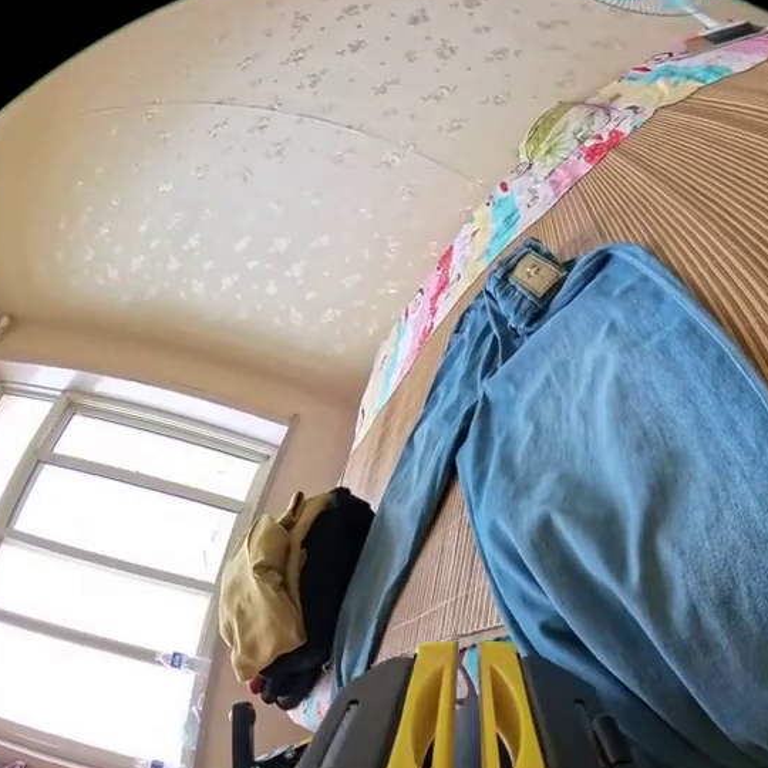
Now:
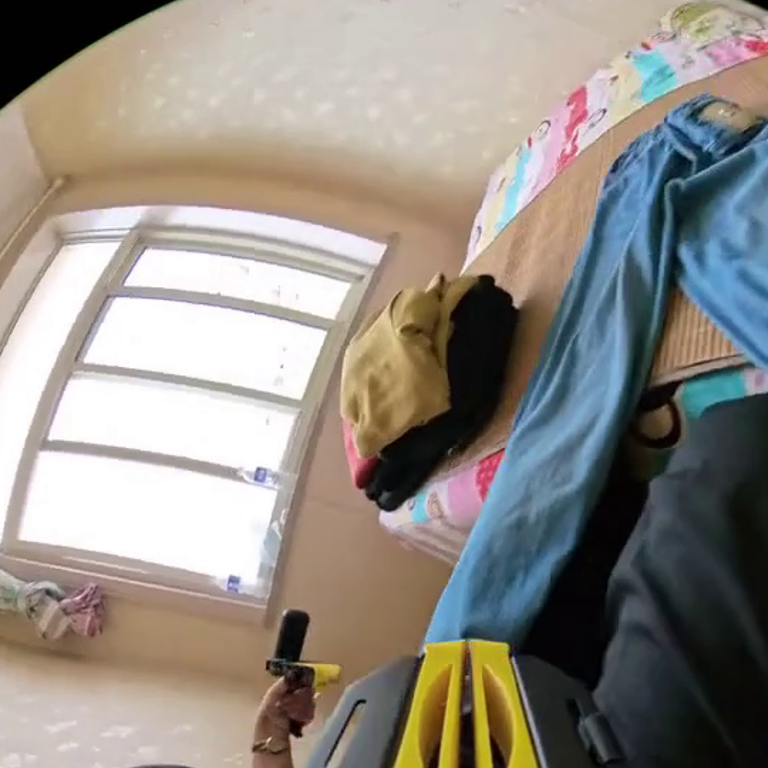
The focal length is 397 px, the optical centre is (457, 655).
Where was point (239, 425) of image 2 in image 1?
[157, 608]
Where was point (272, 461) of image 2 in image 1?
[188, 645]
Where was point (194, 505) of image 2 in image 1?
[116, 688]
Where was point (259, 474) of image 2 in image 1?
[175, 659]
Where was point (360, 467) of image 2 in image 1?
[247, 681]
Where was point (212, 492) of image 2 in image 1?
[132, 675]
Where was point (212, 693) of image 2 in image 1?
out of view
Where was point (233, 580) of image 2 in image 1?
[157, 766]
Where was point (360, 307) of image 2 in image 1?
[263, 493]
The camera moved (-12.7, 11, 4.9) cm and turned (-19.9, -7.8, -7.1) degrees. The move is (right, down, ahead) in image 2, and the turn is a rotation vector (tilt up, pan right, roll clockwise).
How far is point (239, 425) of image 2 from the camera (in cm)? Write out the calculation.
Match in image 1: (157, 608)
Lens distortion: too large to triangulate
Depth by eye ~ 136.6 cm
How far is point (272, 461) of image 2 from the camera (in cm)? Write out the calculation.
Match in image 1: (188, 645)
Lens distortion: too large to triangulate
Depth by eye ~ 144.9 cm
